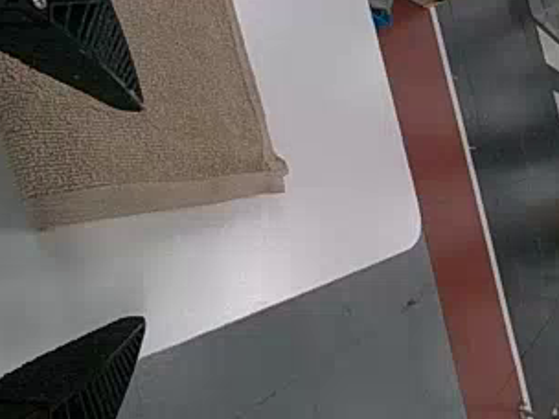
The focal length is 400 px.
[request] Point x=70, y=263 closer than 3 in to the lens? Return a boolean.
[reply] false
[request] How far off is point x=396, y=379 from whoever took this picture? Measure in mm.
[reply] It's roughly 1720 mm from the lens.
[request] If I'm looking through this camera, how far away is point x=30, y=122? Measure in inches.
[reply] About 7.3 in from the camera.
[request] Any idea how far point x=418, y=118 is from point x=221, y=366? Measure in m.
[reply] I'd say 1.805 m.
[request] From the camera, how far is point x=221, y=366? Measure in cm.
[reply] Looks like 117.7 cm.
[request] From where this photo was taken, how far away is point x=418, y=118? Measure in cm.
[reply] Somewhere near 230.9 cm.
